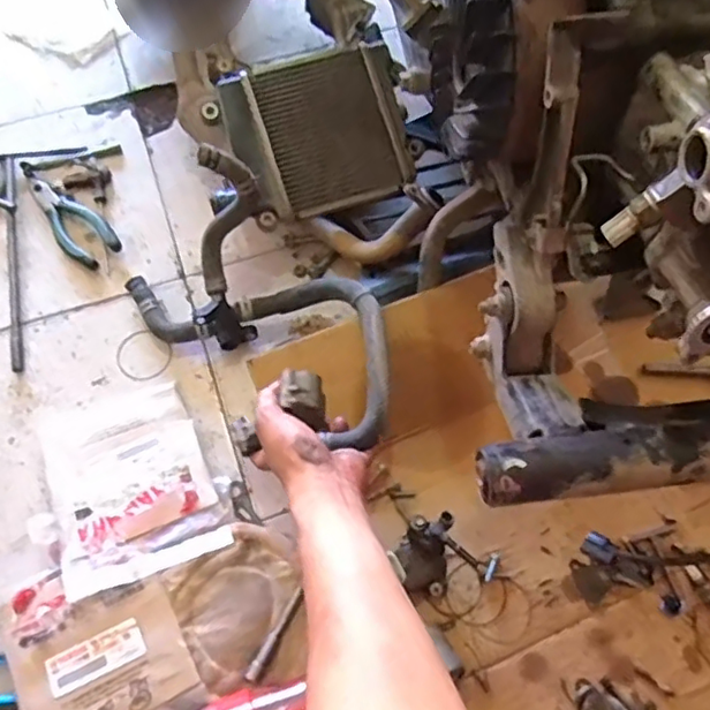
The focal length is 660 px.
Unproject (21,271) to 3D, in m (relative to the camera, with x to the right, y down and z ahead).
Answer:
(-0.396, -0.099, 0.790)

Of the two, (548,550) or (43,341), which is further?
(43,341)

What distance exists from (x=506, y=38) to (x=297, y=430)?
0.303 meters

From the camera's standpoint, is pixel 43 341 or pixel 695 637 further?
pixel 43 341

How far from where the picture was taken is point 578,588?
64.4 centimetres

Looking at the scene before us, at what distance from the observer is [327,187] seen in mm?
739

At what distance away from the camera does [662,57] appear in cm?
36.3

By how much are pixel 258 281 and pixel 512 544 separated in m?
0.394

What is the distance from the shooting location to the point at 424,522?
603 millimetres

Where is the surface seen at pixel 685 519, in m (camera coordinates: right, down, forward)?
(0.331, 0.165, 0.667)

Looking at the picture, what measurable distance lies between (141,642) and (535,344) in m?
0.443

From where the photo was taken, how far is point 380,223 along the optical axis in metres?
0.769

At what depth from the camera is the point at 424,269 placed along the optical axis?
2.235ft

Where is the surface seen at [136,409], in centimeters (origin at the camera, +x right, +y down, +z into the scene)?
(-23.3, 5.8, 70.9)

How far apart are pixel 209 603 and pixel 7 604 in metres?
0.190

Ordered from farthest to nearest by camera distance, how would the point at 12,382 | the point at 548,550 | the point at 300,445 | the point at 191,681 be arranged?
the point at 12,382, the point at 548,550, the point at 191,681, the point at 300,445

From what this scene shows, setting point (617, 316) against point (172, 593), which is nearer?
point (172, 593)

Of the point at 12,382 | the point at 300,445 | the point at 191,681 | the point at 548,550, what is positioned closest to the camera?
the point at 300,445

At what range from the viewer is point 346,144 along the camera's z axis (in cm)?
75.2

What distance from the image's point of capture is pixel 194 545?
25.23 inches

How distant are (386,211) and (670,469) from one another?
489 millimetres

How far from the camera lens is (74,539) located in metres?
0.634

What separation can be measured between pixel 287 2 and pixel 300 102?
1.136ft
